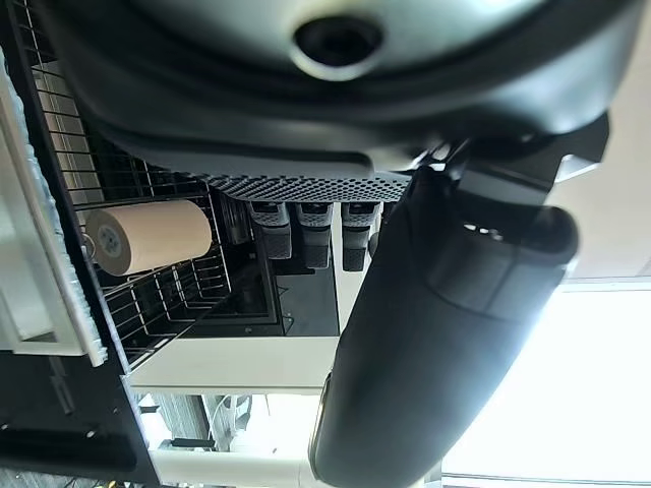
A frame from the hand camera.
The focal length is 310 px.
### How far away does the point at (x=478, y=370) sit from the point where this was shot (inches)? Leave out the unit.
2.6

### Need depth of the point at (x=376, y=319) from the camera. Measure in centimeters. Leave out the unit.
7.0

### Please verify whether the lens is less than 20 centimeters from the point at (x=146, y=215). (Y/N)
N

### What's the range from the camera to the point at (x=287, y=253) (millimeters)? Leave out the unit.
190

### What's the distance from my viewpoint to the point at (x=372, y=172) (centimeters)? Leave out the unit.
6.4

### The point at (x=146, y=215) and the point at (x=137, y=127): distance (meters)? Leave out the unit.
0.373

